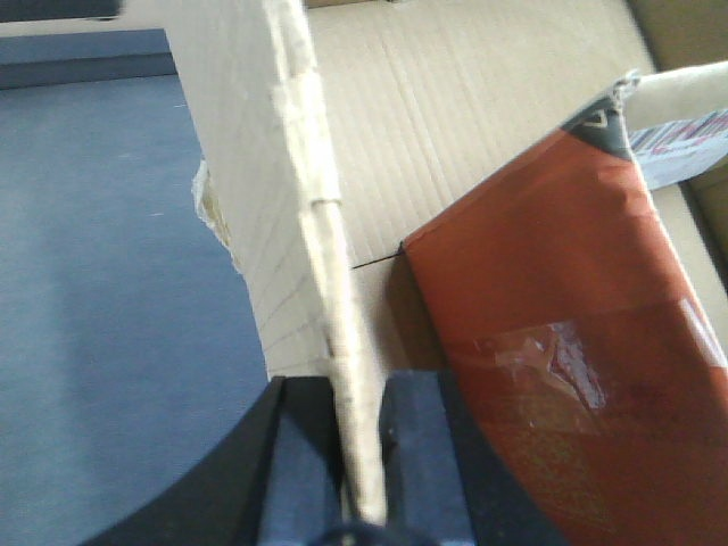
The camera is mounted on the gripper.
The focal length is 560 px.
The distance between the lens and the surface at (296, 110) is 8.9 centimeters.
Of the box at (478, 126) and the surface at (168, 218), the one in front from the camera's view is the box at (478, 126).
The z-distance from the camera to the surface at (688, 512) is 16.0 centimeters.
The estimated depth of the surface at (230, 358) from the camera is 57.9 centimeters.
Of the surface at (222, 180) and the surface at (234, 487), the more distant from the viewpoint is the surface at (222, 180).
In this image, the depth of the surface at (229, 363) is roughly 57.7 centimeters.
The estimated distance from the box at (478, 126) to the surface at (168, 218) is 45.5 centimeters.
